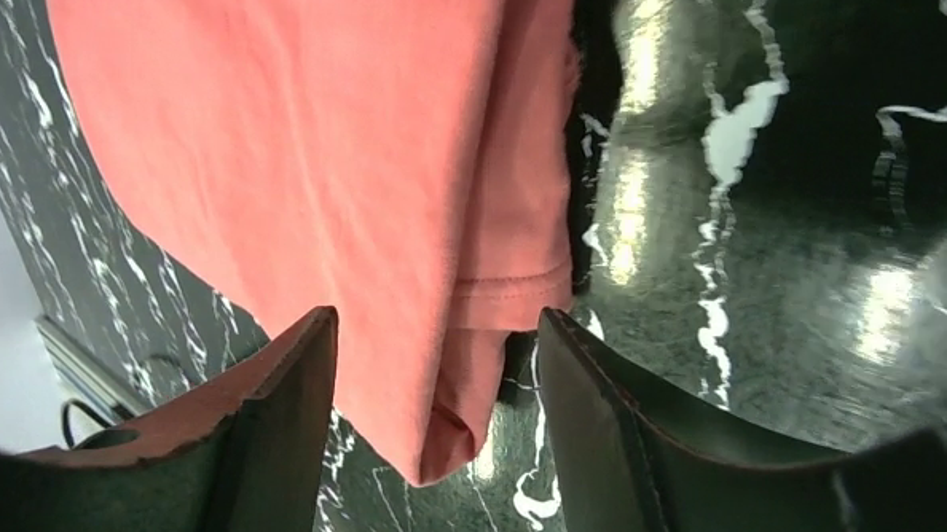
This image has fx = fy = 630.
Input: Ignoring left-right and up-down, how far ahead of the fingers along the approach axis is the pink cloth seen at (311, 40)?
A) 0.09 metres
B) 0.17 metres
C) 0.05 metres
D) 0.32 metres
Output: A) 0.09 metres
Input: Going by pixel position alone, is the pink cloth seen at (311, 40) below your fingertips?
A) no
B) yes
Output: A) no
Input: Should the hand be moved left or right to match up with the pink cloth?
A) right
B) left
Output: B) left
